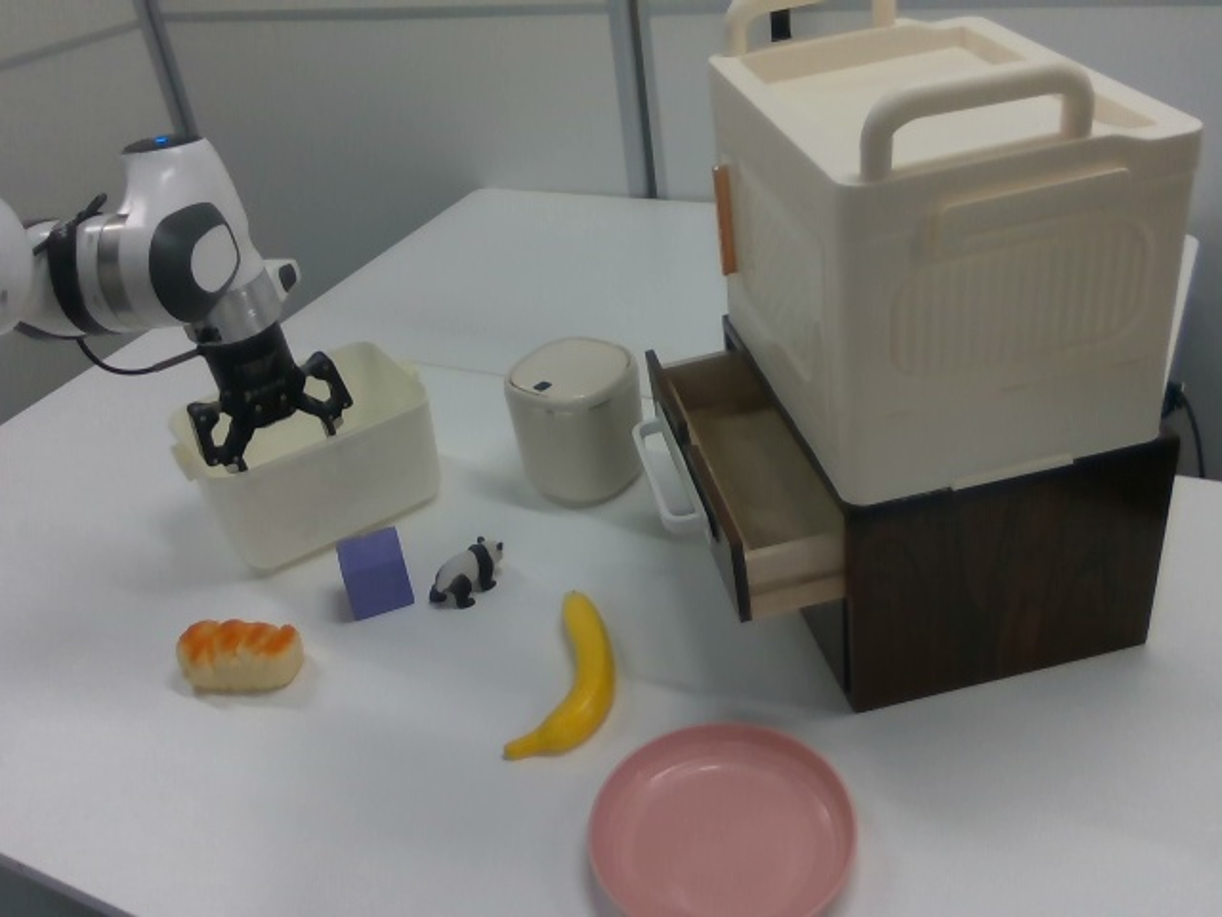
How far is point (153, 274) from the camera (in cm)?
91.3
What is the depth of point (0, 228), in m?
0.720
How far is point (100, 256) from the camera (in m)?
0.918
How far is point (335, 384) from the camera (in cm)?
115.8
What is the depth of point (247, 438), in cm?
112.7
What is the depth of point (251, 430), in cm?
112.6
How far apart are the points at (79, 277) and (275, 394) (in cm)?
24.1
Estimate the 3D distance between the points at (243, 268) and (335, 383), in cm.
16.3
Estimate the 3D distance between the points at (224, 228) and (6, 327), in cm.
26.1
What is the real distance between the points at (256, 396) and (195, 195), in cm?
22.0
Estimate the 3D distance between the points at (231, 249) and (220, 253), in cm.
2.2
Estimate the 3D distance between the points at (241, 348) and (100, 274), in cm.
16.9
